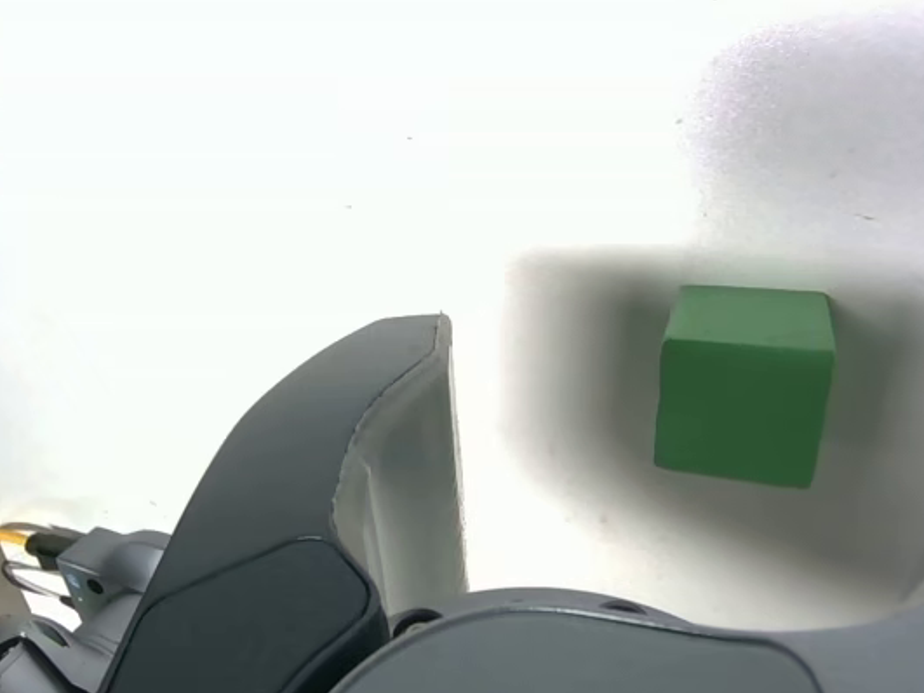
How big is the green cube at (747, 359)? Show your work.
Actual size ≈ 5.4 cm
Edges: (739, 479), (753, 288)
Apparent size = √((753 − 739)² + (479 − 288)²) = 192 px
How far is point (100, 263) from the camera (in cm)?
29.1
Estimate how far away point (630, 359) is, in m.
0.218
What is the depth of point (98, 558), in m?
0.371
